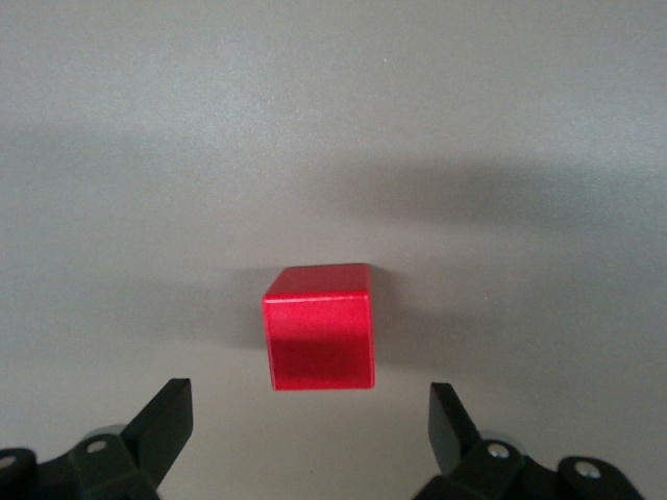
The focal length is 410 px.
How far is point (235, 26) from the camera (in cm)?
20.5
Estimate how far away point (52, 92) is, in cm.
22.0
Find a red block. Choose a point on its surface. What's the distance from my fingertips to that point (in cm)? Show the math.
Where the fingertips would meet: at (311, 407), depth ≈ 16.4 cm
Red block: at (318, 320), depth ≈ 18.9 cm
Ahead = object depth - fingertip depth = 18.9 - 16.4 = 2.5 cm
Right of the fingertips ≈ 0.2 cm
Down from the fingertips ≈ -3.2 cm
Straight-line distance = √(ahead² + right² + down²) = √(2.5² + 0.2² + (-3.2)²) = 4.1 cm
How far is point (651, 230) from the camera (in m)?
0.212
